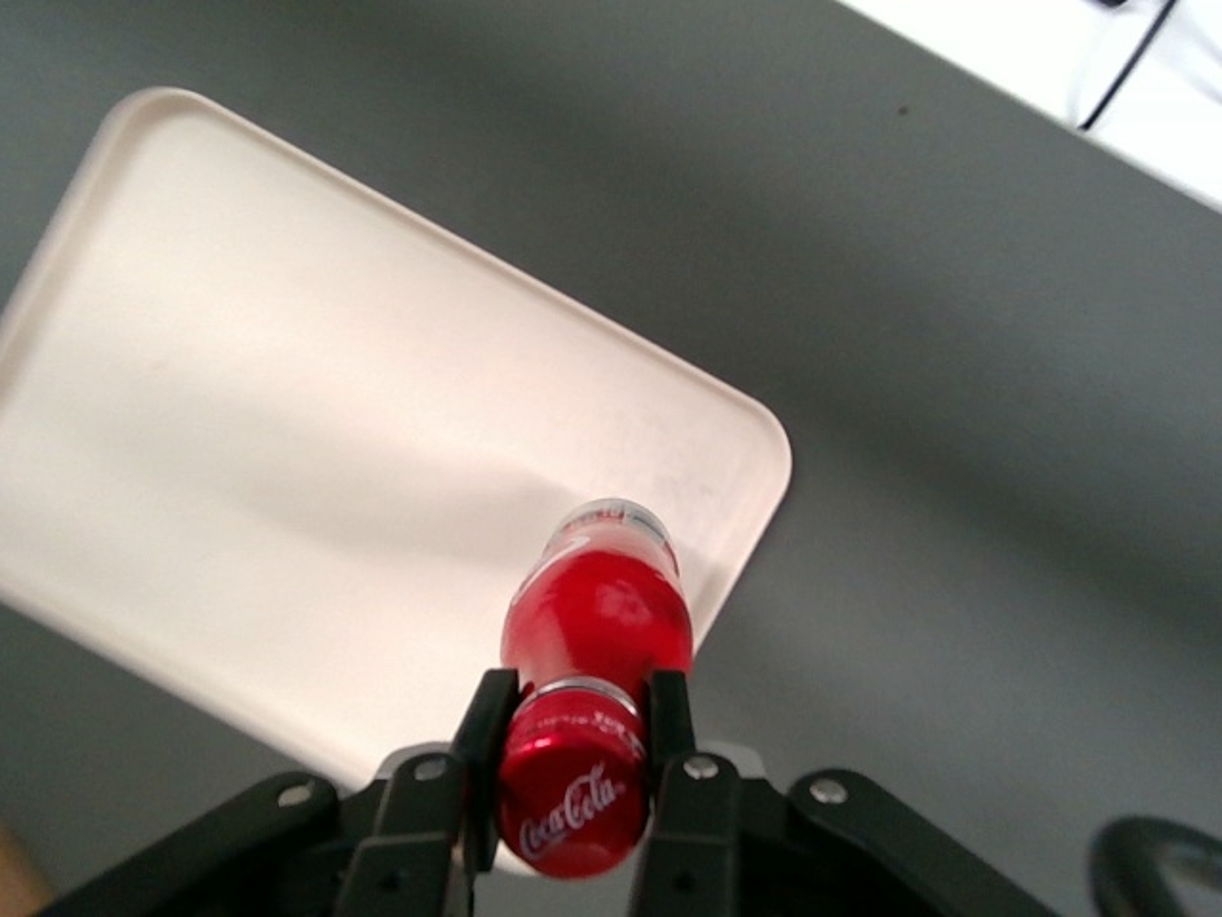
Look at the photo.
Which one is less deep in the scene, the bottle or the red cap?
red cap
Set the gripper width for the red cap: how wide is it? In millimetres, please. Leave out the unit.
23
